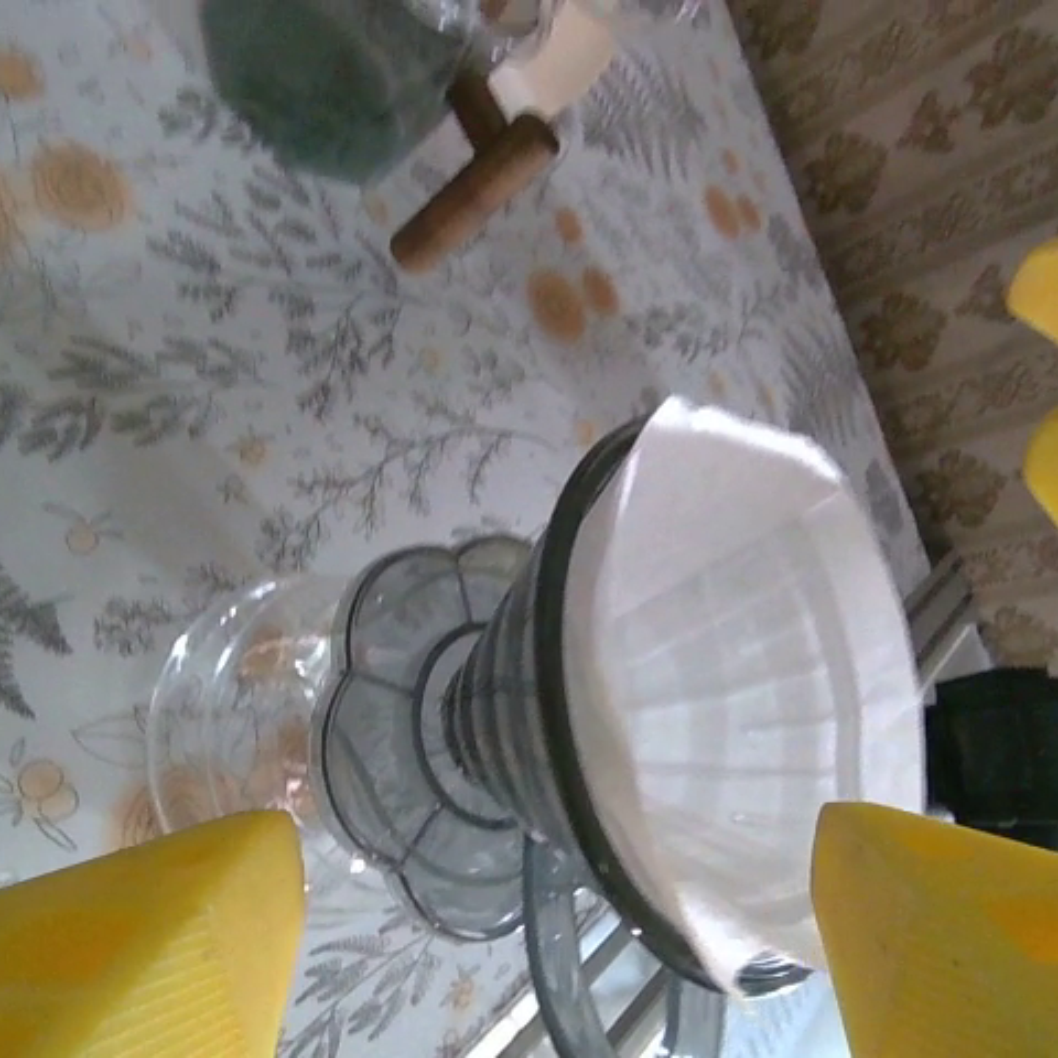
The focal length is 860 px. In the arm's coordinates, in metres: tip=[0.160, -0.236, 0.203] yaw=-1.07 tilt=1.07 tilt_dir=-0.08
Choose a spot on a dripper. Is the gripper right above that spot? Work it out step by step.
Dripper: pixel (413, 750)
Spot straight below the gripper: (38, 858)
Gap right in the image: about 0.045 m
Gap up in the image: about 0.022 m
Image right, in the arm's axes = (cos(yaw), sin(yaw)) = (cos(-1.07), sin(-1.07)) = (0.480, -0.877)
Image up, in the arm's axes = (-sin(yaw), cos(yaw)) = (0.877, 0.480)
Move = gap right * image right + gap up * image up = 0.045 * (0.480, -0.877) + 0.022 * (0.877, 0.480) = (0.041, -0.029) m
Target = tip + move = (0.160, -0.236) + (0.041, -0.029) = (0.201, -0.265) m
Length of the move = sqrt(0.041^2 + (-0.029)^2) = 0.050 m
Lined up (within 0.02 m)? 0.050 >= 0.02, so no
